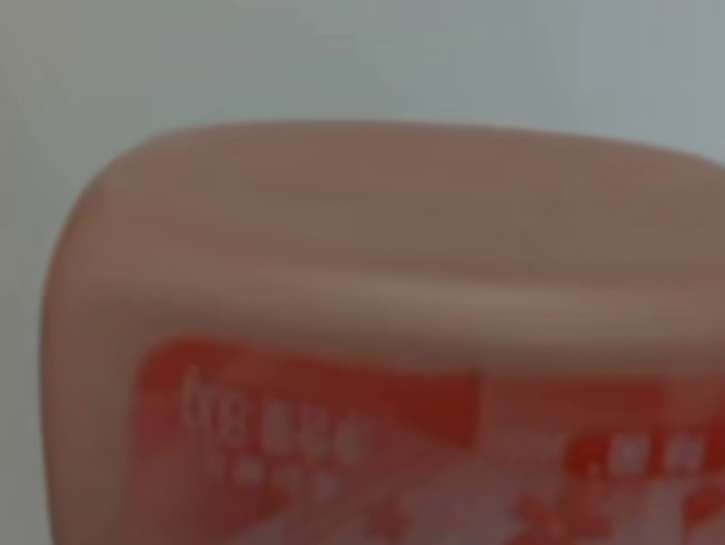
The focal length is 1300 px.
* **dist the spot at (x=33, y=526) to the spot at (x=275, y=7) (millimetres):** 117
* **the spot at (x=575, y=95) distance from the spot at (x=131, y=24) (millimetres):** 91
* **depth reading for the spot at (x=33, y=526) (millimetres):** 269
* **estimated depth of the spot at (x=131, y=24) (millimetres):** 264
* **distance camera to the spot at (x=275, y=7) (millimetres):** 256
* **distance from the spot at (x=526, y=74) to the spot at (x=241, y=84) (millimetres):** 57
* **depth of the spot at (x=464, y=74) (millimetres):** 246
